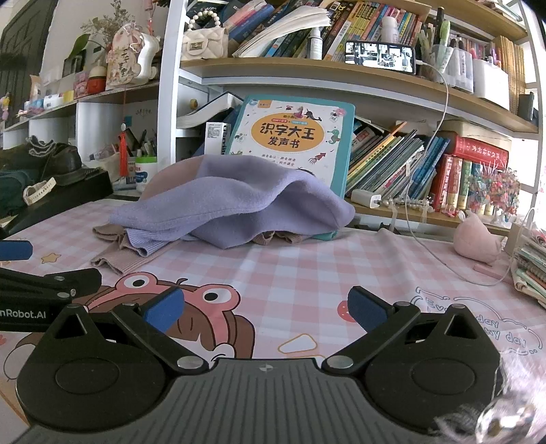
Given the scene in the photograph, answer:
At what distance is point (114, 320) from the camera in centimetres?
6.9

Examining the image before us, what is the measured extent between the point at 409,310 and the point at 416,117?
2.209 feet

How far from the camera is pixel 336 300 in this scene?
25.4 centimetres

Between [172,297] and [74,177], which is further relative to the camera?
[74,177]

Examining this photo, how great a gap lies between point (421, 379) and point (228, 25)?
2.170 ft

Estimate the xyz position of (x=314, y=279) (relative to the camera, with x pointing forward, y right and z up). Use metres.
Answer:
(0.293, 0.060, -0.061)

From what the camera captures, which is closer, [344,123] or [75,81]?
[344,123]

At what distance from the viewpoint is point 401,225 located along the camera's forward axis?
0.478m

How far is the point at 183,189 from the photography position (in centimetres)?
32.6

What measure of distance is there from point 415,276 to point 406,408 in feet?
1.027

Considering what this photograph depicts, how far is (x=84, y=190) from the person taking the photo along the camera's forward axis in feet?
1.707

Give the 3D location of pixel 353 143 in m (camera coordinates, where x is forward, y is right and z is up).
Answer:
(0.532, 0.203, 0.190)

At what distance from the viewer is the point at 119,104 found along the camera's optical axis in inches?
30.66

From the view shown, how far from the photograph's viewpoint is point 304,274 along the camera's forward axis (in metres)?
0.305

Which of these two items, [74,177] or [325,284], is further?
[74,177]

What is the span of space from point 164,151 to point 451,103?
66.3cm

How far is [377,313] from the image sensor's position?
0.320 feet
